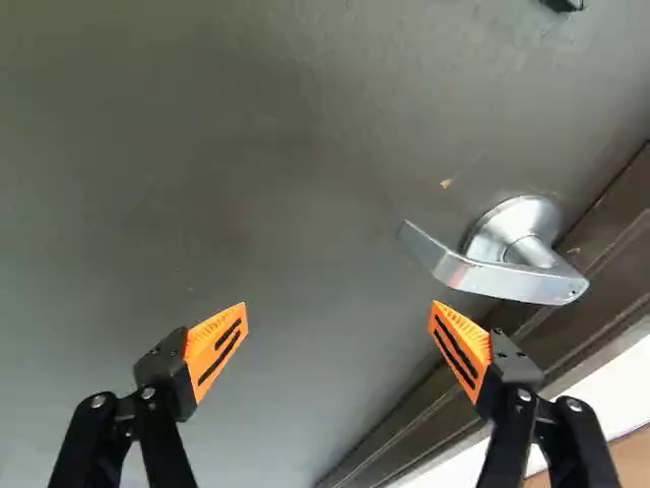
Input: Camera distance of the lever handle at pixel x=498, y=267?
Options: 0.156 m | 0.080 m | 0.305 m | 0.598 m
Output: 0.156 m
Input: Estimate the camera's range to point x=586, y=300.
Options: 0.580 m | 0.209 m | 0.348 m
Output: 0.209 m
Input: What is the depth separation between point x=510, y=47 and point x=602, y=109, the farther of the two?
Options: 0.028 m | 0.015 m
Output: 0.028 m
